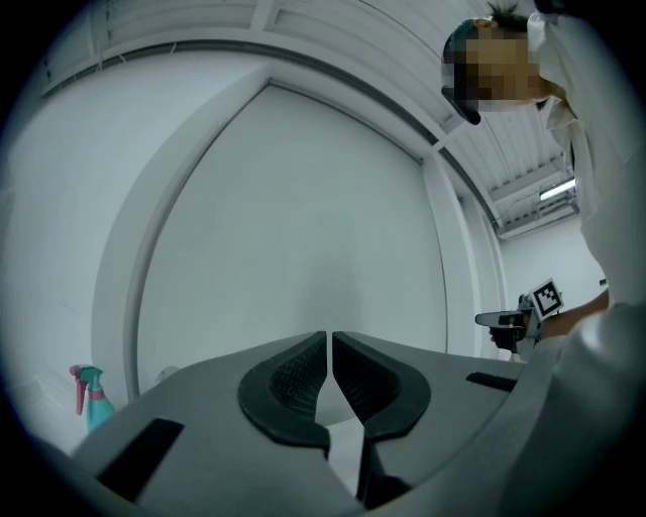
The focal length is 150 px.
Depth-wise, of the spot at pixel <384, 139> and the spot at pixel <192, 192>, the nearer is the spot at pixel <192, 192>.
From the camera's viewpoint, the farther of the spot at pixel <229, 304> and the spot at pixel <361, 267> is the spot at pixel <361, 267>.
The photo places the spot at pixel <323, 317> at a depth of 473 millimeters.
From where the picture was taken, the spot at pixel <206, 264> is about 359 millimeters away.
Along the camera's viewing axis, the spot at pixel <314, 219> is 554 millimeters out.
